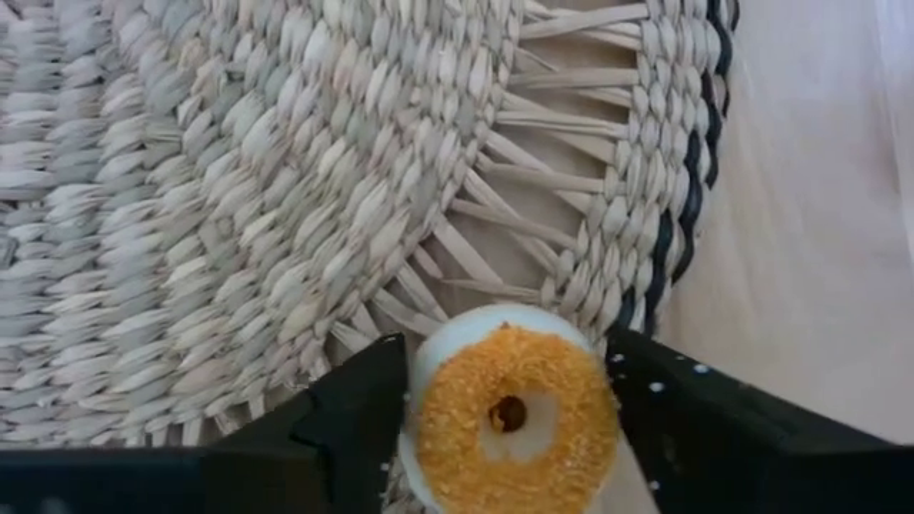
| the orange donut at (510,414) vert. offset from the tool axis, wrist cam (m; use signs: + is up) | -0.007 |
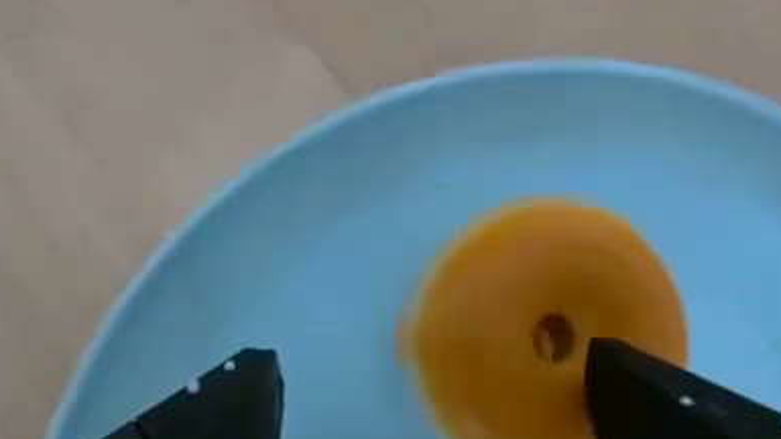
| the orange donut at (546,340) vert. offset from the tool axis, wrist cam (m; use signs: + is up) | 0.003 |
